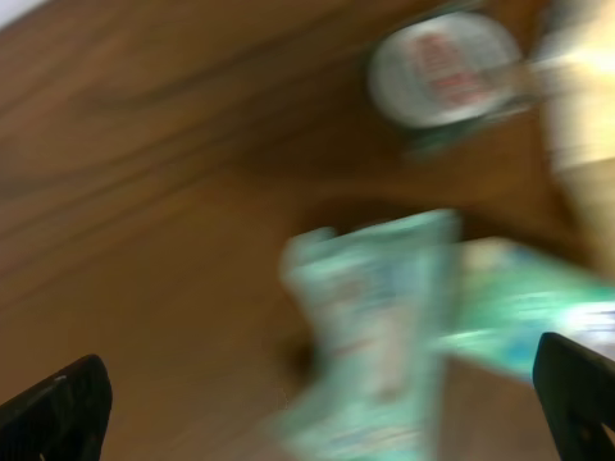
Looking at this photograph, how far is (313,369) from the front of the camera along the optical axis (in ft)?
0.699

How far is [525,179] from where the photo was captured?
0.220m

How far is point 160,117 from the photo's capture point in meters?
0.236

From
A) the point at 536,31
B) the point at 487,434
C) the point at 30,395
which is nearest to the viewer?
the point at 30,395

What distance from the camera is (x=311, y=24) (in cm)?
23.9

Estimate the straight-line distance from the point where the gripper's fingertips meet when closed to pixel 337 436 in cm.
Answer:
9.6

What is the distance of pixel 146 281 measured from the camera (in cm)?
22.4

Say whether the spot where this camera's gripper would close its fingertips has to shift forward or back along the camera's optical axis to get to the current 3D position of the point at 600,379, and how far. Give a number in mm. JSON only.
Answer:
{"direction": "back", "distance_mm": 21}

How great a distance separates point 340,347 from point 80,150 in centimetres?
18.2

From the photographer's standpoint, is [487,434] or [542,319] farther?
[487,434]

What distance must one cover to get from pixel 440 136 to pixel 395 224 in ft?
0.175

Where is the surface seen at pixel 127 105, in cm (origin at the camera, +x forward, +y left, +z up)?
(23.8, 10.3, 7.2)

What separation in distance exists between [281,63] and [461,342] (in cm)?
17.6

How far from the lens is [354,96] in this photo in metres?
0.231

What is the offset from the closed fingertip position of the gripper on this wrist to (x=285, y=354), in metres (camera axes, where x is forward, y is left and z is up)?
(0.120, 0.012, -0.029)

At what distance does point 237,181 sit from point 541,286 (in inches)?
6.24

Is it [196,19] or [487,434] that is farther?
[196,19]

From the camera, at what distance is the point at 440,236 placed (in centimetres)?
21.1

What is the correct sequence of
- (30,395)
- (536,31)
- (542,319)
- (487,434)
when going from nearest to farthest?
(30,395)
(542,319)
(487,434)
(536,31)

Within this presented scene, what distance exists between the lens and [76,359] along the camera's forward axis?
22.0cm

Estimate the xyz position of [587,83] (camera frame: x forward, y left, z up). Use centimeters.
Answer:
(20.5, -14.0, 7.3)

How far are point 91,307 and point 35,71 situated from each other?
14.5cm

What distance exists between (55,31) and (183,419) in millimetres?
235

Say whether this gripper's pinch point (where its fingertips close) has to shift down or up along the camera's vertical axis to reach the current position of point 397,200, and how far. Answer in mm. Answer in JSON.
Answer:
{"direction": "up", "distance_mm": 51}

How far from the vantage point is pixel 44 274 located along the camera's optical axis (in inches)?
8.94

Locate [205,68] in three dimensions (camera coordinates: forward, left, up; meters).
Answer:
(0.239, 0.059, 0.093)

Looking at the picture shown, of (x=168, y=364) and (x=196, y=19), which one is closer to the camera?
(x=168, y=364)
